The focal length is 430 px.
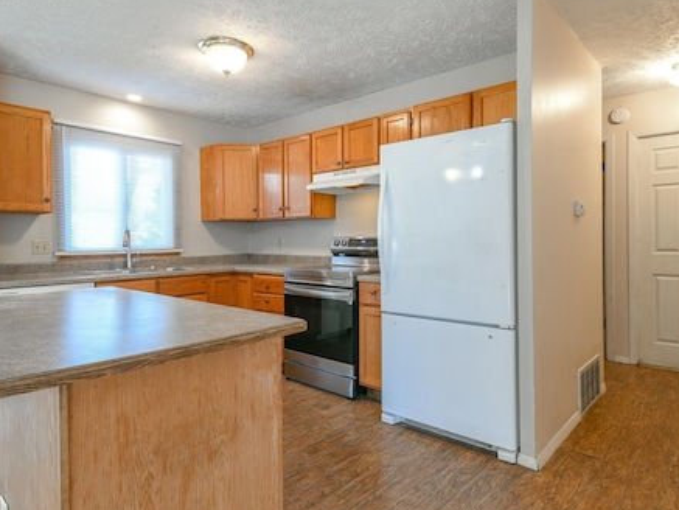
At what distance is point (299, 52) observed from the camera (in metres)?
2.99

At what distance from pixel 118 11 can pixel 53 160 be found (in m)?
1.73

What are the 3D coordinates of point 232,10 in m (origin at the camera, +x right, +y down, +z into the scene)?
(-0.60, -1.39, 2.40)

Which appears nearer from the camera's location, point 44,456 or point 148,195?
point 44,456

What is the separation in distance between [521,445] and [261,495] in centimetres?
144

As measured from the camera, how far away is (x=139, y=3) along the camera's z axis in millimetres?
2336

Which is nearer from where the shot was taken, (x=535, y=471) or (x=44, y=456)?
(x=44, y=456)

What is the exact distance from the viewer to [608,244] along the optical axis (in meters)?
3.95

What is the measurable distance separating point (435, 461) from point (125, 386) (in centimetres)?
176

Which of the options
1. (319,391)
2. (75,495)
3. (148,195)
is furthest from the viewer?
(148,195)

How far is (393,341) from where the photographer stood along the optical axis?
9.06 feet

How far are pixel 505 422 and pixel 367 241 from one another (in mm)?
1855

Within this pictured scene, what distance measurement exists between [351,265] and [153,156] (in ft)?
7.46

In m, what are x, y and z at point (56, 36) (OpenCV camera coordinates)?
(-1.79, -1.39, 2.72)

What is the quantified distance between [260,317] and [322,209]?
2.78 m

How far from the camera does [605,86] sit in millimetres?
3603

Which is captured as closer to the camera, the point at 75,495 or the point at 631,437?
the point at 75,495

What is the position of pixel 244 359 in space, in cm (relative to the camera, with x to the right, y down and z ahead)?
(-30, 34, 141)

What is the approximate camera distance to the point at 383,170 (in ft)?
9.03

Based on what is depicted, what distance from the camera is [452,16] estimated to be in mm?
2480

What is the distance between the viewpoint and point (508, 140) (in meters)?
2.19

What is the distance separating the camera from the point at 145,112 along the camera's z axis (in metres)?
4.21

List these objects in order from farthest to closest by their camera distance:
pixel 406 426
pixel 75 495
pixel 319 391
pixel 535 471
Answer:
pixel 319 391 → pixel 406 426 → pixel 535 471 → pixel 75 495
